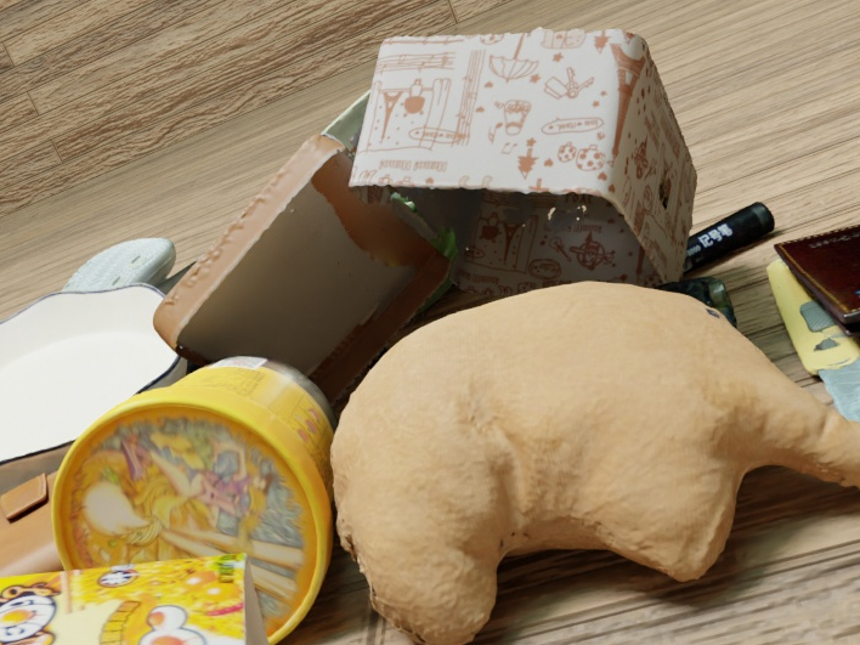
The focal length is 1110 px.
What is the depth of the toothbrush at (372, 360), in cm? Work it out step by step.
Opposite edges: (177, 352), (388, 349)
Real size across the line of sight ≈ 14.4 cm
Size in pixels = sqrt((388 - 177)^2 + (352 - 349)^2) = 211 px
Distance from the camera = focal length * real size / size in pixels = 1110 * 14.4 / 211 = 75.8 cm
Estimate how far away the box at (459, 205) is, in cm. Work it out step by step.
Opposite edges: (154, 324), (686, 139)
Real size across the line of sight ≈ 29.4 cm
Size in pixels = sqrt((686 - 154)^2 + (324 - 139)^2) = 563 px
Distance from the camera = focal length * real size / size in pixels = 1110 * 29.4 / 563 = 58.0 cm
